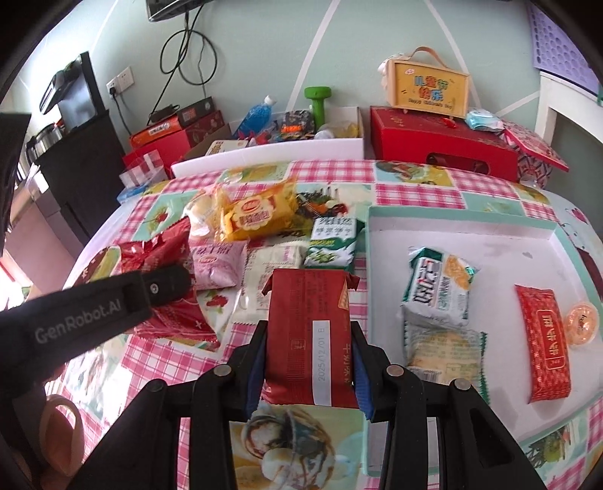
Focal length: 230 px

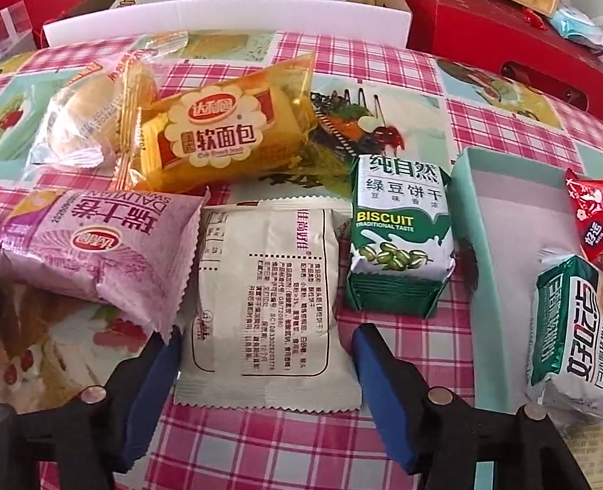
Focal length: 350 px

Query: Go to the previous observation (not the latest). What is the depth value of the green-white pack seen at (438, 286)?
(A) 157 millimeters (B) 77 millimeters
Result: A
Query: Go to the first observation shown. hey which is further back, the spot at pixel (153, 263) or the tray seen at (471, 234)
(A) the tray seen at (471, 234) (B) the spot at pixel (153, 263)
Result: A
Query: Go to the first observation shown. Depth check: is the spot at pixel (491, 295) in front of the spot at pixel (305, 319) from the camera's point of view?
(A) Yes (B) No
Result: B
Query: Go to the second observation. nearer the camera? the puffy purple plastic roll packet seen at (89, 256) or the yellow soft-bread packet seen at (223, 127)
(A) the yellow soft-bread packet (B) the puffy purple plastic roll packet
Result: B
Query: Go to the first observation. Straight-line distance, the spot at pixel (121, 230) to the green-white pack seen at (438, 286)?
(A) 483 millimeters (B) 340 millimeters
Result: A
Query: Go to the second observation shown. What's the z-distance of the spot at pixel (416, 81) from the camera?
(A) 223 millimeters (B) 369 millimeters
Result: A
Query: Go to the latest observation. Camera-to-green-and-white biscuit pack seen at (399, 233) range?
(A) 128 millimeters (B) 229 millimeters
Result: A
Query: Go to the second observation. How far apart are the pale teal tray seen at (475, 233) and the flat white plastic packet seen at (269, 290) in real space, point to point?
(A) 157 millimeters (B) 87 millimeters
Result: B
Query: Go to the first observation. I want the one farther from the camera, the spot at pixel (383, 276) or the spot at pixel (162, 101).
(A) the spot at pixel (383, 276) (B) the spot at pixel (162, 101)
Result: B
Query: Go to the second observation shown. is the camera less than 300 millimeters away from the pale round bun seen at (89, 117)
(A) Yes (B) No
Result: A
